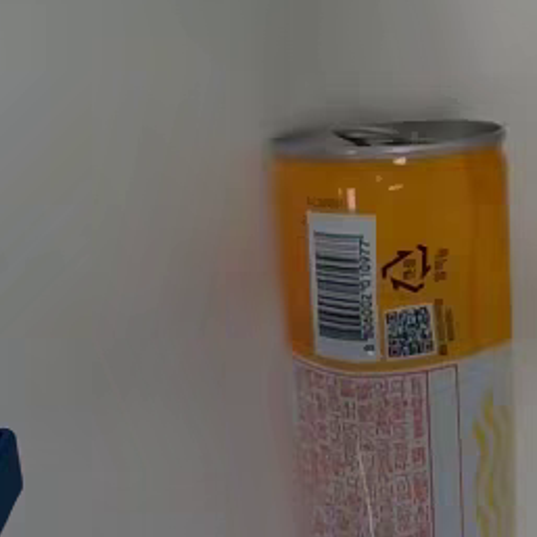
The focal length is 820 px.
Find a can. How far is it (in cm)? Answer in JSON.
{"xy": [393, 272], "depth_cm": 16.2}
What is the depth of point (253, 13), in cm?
19.3
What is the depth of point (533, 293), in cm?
24.0
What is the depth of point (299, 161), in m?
0.166
